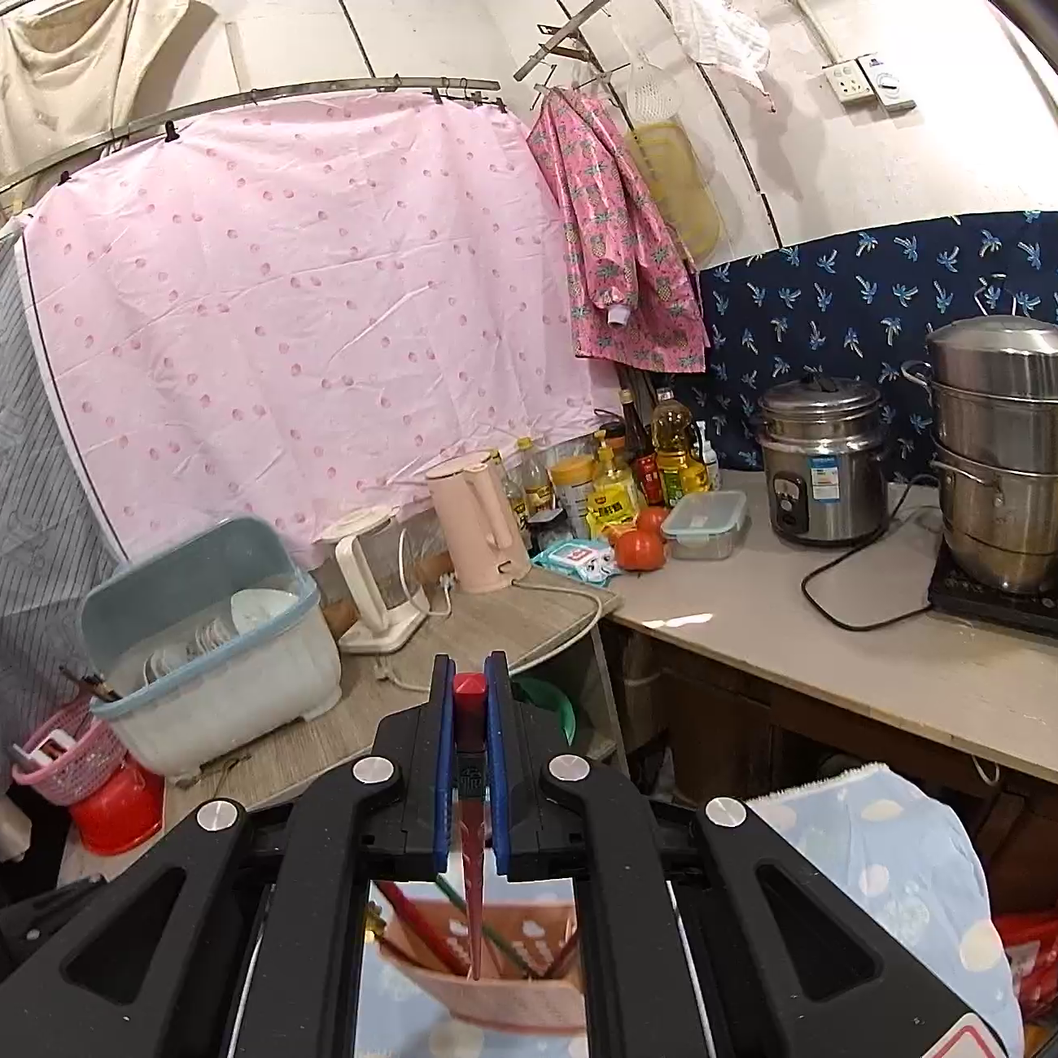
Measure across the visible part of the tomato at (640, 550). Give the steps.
Real size ≈ 9.3 cm
Endpoints: (614, 550), (664, 550)
Apparent size = 664 - 614 = 50 px
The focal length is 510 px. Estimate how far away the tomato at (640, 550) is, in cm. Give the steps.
Distance from the camera = focal length · real size / apparent size = 510 · 9.3 / 50 = 94.9 cm
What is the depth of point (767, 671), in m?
0.547
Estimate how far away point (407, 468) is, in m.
1.006
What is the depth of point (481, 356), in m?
1.052
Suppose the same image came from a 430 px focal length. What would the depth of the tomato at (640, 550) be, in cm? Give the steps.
Distance from the camera = focal length · real size / apparent size = 430 · 9.3 / 50 = 80.0 cm
